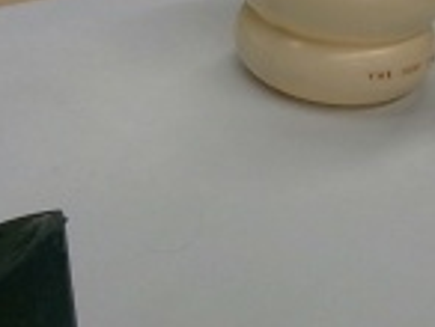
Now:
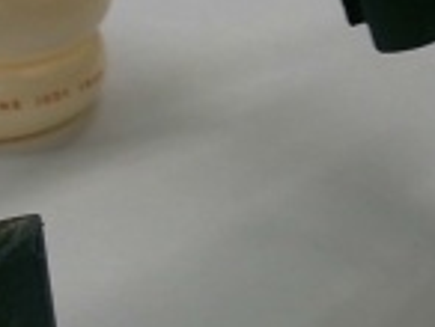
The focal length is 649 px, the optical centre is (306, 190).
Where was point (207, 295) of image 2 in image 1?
out of view
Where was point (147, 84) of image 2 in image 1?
out of view
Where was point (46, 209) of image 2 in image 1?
[406, 158]
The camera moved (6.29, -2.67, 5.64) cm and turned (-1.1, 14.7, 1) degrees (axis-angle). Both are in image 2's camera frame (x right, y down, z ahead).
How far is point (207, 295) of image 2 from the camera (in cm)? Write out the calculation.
In image 1: out of view, so can't triangulate
Estimated depth ~ 21.7 cm
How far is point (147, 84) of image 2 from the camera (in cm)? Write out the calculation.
In image 1: out of view, so can't triangulate
Estimated depth ~ 31.3 cm
